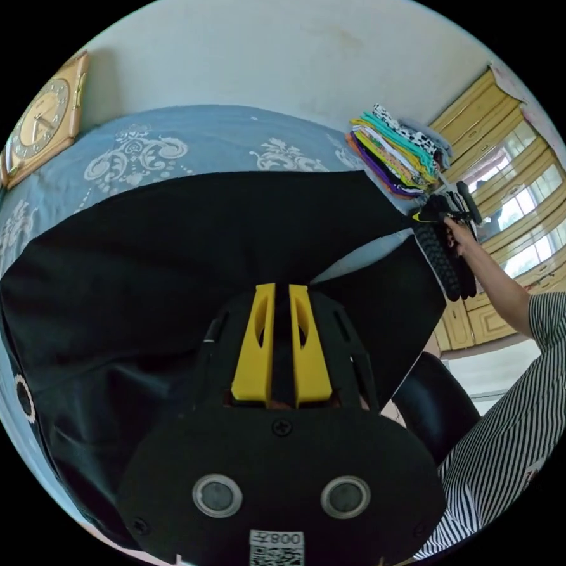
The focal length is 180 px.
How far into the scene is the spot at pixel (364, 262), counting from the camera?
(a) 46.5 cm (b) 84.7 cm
(a)

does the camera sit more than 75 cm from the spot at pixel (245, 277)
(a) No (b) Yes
(a)

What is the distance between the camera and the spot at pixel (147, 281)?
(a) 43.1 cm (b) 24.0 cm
(b)

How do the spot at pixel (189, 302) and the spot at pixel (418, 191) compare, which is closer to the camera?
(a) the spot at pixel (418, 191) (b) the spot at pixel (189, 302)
(b)

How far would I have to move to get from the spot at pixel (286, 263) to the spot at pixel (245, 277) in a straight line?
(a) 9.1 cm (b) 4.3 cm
(a)

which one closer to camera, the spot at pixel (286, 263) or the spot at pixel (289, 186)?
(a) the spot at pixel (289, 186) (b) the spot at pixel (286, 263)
(b)

